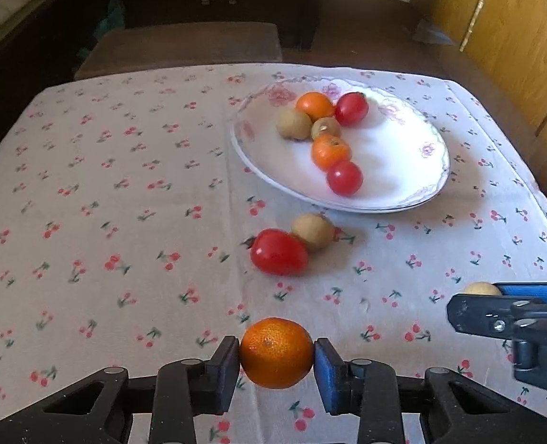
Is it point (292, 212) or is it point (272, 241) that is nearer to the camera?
point (272, 241)

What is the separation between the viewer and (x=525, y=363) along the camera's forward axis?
0.08 meters

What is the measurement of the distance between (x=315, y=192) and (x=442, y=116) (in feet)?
0.75

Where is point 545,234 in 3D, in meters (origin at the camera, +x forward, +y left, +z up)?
(0.277, -0.267, -0.003)

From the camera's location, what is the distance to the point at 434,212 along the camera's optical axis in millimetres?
281

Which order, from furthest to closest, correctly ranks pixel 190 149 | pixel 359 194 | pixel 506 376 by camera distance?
pixel 190 149 → pixel 359 194 → pixel 506 376

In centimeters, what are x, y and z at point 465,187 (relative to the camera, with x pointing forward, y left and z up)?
(30.4, -18.2, 3.7)

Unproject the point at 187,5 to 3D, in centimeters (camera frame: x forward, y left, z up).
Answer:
(82.2, 23.0, 59.6)

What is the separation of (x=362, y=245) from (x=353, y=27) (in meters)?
1.20

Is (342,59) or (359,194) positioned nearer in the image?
(359,194)

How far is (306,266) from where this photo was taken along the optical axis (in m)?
0.24

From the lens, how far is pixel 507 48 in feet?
2.37

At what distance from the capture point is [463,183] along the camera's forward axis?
1.011 ft

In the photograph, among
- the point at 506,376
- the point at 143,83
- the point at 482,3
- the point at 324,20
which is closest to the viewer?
the point at 506,376

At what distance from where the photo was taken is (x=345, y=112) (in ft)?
1.06

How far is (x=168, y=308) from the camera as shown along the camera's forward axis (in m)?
0.21

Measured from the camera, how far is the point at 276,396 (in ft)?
0.60

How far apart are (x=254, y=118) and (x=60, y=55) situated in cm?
48.4

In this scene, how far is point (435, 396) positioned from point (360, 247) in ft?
0.59

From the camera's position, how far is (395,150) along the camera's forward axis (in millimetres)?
317

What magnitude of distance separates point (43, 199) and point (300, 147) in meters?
0.23

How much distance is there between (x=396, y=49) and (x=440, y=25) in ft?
0.62

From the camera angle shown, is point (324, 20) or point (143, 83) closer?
point (143, 83)
